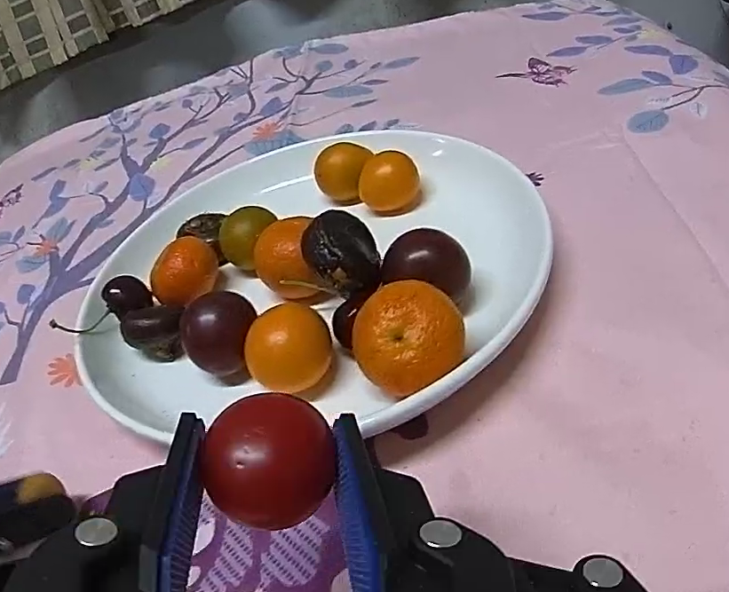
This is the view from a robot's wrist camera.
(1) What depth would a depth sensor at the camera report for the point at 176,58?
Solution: 1.056 m
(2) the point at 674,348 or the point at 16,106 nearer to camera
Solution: the point at 674,348
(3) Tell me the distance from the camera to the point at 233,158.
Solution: 0.462 m
